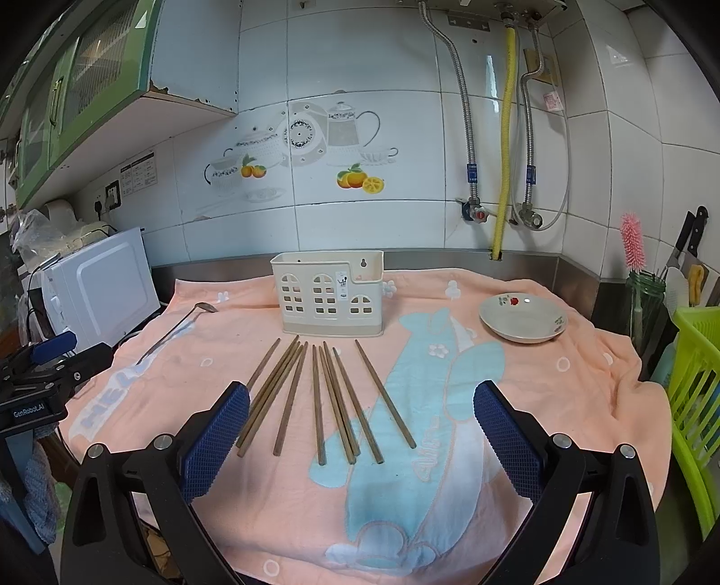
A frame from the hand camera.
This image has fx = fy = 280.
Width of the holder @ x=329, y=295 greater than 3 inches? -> yes
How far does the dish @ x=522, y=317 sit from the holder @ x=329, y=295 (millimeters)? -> It's about 390 millimeters.
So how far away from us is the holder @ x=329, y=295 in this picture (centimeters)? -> Roughly 47.2 centimeters.
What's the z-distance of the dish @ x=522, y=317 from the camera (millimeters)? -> Approximately 499 millimeters.
